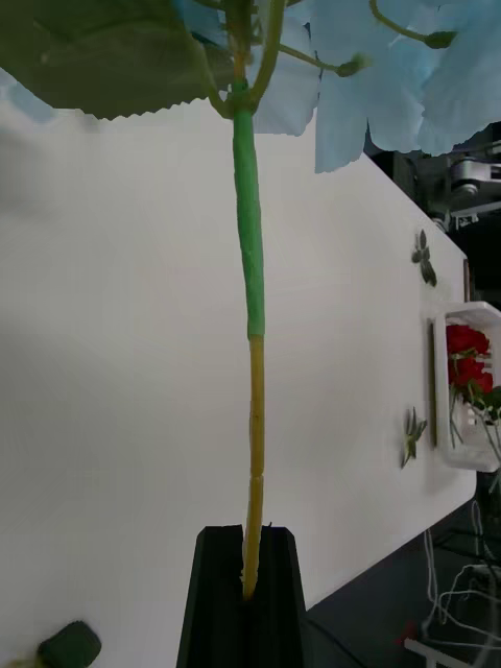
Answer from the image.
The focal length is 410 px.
Comparing the point at [161, 251] with the point at [363, 490], the object at greater depth is the point at [363, 490].
Comparing the point at [166, 217] with the point at [88, 307], the object at greater depth is the point at [166, 217].
Comparing the point at [66, 190] with the point at [327, 273], the object at greater depth is the point at [327, 273].
The point at [166, 217] and the point at [363, 490] are 53.5 cm apart.
The distance from the camera to the point at [40, 627] is 29.1 cm.
The Euclidean distance from the point at [66, 190] to the point at [88, 307] measures 9.5 cm.
